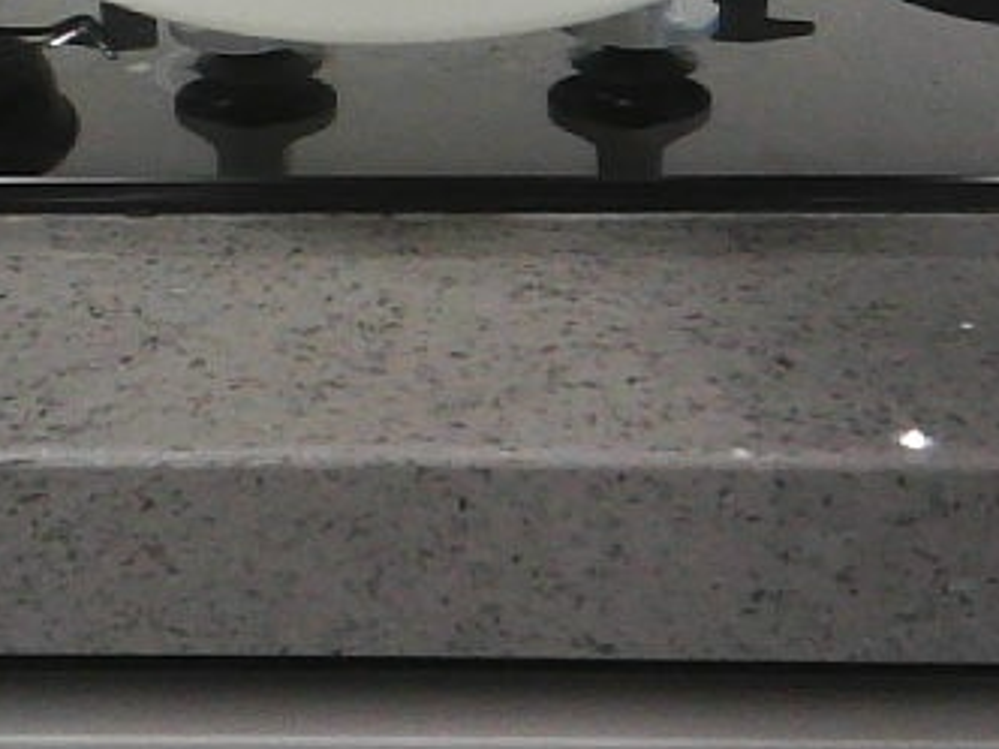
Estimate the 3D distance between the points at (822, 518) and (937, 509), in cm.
1.8
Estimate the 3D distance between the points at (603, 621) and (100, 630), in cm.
8.3
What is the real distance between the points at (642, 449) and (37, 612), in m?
0.10
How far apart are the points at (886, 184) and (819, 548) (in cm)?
10.0
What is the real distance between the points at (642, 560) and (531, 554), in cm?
1.8
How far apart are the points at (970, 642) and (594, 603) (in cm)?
6.2
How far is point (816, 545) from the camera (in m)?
0.24
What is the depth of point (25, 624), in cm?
24.4
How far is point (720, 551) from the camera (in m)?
0.24
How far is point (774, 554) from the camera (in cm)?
23.7
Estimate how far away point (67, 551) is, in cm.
23.9
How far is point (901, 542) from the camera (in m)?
0.23
